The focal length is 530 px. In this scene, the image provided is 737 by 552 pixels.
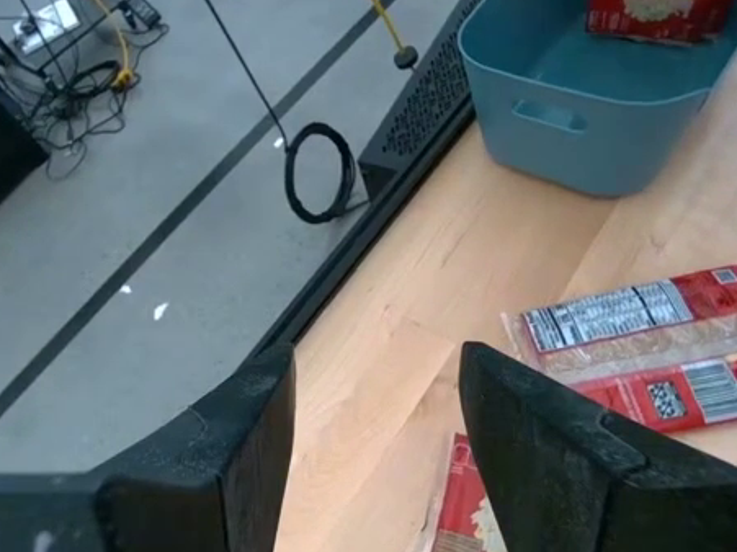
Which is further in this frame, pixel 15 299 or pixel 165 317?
pixel 15 299

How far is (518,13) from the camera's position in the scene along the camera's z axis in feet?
1.61

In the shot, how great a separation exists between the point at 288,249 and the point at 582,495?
4.840 ft

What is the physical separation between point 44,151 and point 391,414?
7.075ft

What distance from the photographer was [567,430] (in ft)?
0.23

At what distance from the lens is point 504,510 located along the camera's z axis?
0.288 feet

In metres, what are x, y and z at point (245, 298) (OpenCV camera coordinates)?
(-0.344, 0.062, 1.458)

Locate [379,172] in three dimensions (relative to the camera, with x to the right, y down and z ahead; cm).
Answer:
(1.7, -17.7, 91.0)

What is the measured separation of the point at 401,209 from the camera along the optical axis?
1.613 feet

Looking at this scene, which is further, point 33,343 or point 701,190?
point 33,343

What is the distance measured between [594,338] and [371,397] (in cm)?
16.4

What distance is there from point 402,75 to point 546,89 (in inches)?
59.66

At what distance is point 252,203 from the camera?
163.9 cm

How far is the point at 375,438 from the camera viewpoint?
385 millimetres

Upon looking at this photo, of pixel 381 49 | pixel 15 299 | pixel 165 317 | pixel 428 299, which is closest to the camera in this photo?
pixel 428 299

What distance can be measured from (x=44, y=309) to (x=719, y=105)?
5.735 ft

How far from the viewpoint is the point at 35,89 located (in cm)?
213.9

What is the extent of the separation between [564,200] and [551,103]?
0.327 feet

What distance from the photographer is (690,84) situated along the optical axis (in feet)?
1.64

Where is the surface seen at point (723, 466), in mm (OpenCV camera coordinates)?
(40, 22, 63)

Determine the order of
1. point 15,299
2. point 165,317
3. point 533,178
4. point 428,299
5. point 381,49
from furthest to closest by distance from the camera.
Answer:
point 381,49
point 15,299
point 165,317
point 533,178
point 428,299

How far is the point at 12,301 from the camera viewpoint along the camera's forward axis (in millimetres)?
1643

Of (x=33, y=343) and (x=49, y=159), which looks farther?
(x=49, y=159)
